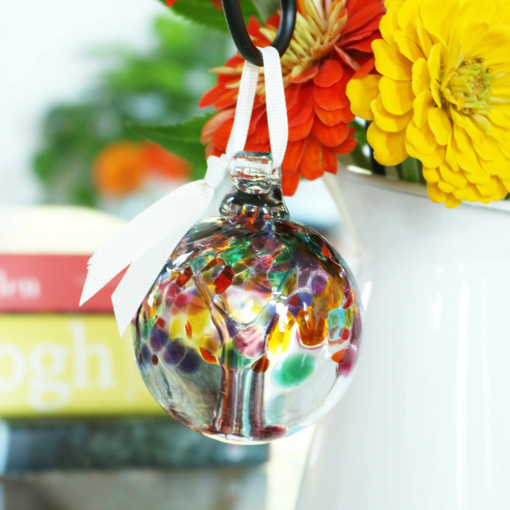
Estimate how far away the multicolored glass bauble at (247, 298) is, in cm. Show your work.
Endpoints: (247, 152), (247, 444)
Real size ≈ 8.9 cm
Size in the image = 444 - 152 = 292 px
Focal length ≈ 1310 px
Depth = focal length · real size / size in the image = 1310 · 8.9 / 292 = 39.9 cm
